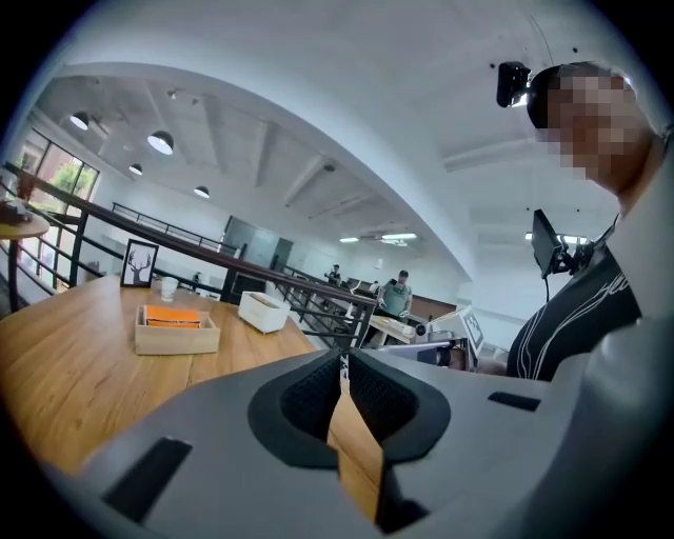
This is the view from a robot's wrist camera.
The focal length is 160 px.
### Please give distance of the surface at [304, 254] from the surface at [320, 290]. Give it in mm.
4987 mm

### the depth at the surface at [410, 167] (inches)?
70.9 in

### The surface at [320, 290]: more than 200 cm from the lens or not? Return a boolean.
False

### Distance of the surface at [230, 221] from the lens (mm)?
4895 mm

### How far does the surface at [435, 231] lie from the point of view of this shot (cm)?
210.3 cm

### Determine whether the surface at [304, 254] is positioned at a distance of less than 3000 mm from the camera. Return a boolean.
False

